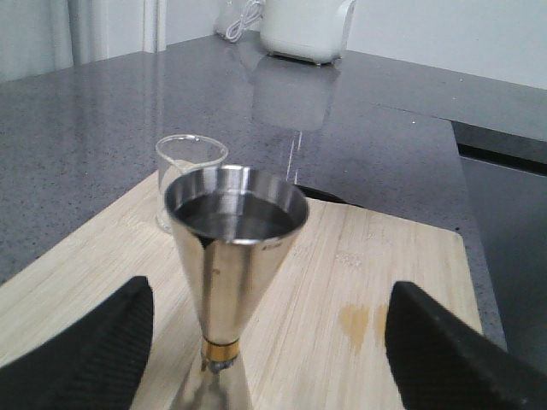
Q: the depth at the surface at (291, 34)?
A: 98.0 centimetres
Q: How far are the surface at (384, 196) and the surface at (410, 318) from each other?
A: 37.1 centimetres
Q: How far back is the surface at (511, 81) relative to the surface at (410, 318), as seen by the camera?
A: 110.0 centimetres
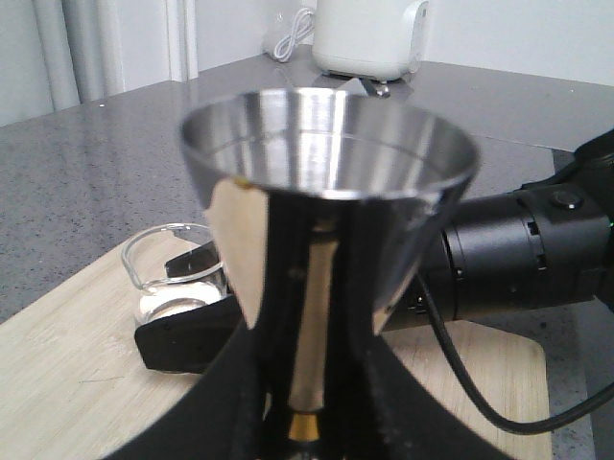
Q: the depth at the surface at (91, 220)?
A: 39.6 centimetres
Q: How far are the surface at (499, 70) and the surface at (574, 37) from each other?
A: 16.3 centimetres
